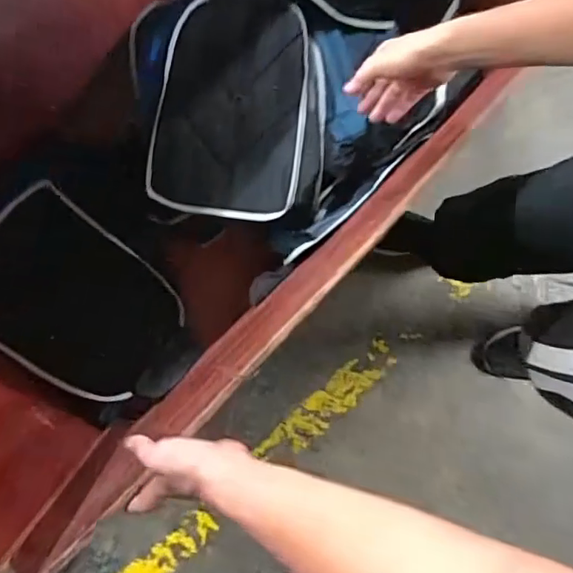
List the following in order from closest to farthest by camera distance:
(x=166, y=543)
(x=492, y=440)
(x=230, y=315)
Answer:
(x=230, y=315)
(x=166, y=543)
(x=492, y=440)

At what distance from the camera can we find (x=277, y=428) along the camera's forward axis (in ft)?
4.208

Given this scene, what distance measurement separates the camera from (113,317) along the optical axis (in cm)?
107.4

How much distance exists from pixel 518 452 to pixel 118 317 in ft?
3.467

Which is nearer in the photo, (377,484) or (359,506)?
(359,506)

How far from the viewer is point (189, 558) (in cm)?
129.0

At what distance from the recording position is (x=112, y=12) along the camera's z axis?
2.796ft

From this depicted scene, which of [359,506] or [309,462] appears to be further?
[309,462]

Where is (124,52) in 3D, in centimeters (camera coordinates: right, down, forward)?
(-32.9, -47.4, 92.6)

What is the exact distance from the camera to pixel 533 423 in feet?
4.824

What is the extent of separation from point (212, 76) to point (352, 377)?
763 millimetres

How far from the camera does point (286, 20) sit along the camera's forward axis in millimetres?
934

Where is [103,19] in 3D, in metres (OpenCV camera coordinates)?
(-0.350, -0.506, 0.853)

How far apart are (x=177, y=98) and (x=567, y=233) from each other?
0.720m

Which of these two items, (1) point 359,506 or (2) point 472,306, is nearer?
(1) point 359,506

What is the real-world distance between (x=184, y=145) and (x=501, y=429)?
1.067 m

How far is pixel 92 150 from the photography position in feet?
3.385

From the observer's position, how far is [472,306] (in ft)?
4.346

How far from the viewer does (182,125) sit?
978 mm

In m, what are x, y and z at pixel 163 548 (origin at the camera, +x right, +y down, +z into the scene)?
(-0.285, 0.549, 1.283)

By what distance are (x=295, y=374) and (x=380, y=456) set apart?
0.273 metres

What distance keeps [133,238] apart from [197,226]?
0.482 ft

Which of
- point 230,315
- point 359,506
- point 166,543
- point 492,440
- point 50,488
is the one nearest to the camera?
point 359,506
